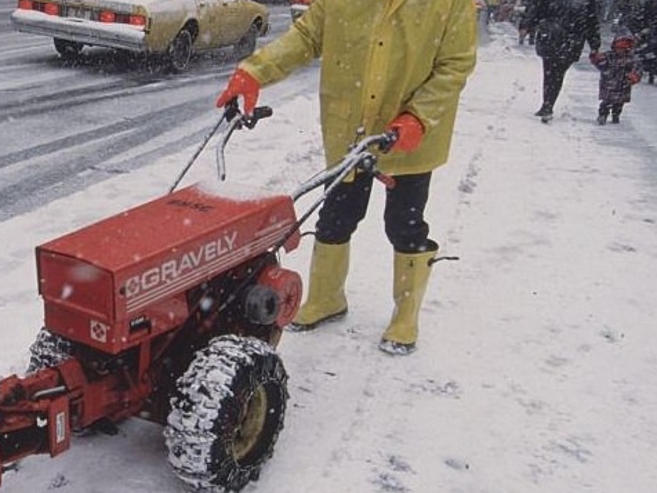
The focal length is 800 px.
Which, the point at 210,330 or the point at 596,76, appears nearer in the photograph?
the point at 210,330

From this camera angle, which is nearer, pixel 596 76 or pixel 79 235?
pixel 79 235

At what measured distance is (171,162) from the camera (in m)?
6.91

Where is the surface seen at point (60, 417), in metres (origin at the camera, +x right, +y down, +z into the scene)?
(-0.78, 0.50, 2.26)

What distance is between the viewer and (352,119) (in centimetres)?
371

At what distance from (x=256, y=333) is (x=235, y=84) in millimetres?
1079

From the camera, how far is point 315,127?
877 cm

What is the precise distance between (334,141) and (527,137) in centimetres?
628

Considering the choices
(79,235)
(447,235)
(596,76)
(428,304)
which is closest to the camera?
(79,235)

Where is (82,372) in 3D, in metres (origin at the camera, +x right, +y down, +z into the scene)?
(-0.76, 0.39, 2.42)

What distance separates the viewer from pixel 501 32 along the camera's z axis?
92.8 ft

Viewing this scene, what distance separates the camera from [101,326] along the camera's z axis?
2.28 metres

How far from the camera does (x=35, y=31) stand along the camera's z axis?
35.5 ft

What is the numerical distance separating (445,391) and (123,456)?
60.5 inches

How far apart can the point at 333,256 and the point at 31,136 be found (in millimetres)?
4440

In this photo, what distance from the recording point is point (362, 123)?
3682 mm

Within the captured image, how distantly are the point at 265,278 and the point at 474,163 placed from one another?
5328mm

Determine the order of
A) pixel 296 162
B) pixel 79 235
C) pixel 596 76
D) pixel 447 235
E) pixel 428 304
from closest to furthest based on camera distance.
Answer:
pixel 79 235
pixel 428 304
pixel 447 235
pixel 296 162
pixel 596 76

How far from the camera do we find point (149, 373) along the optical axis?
265 centimetres

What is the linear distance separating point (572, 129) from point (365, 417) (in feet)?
25.6

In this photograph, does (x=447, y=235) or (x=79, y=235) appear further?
(x=447, y=235)

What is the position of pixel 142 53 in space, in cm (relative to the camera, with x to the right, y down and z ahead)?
(-261, -271, 1106)

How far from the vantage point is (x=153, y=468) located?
2816 mm
